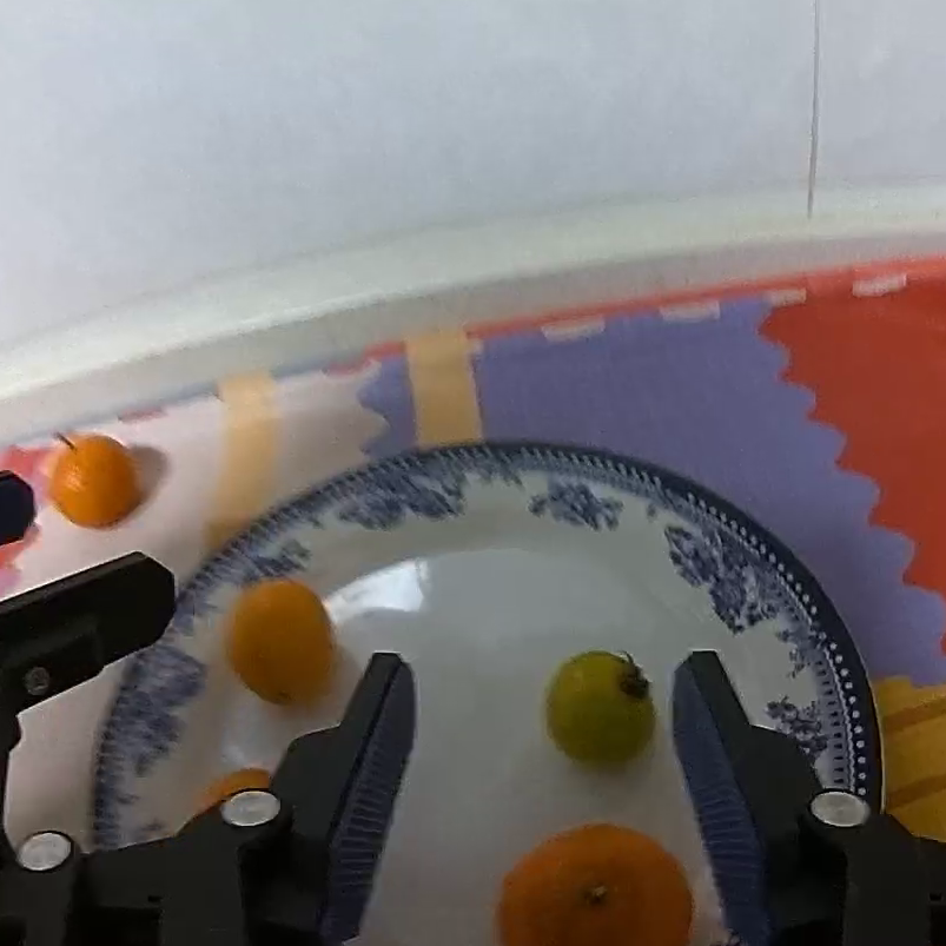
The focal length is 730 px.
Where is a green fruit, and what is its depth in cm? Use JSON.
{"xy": [601, 708], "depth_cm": 16.8}
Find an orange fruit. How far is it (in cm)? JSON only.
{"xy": [280, 640], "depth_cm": 19.2}
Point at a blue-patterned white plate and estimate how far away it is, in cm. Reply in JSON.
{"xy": [487, 514], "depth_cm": 24.2}
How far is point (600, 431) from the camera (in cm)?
27.5
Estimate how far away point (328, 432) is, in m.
0.294
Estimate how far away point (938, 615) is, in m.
0.200
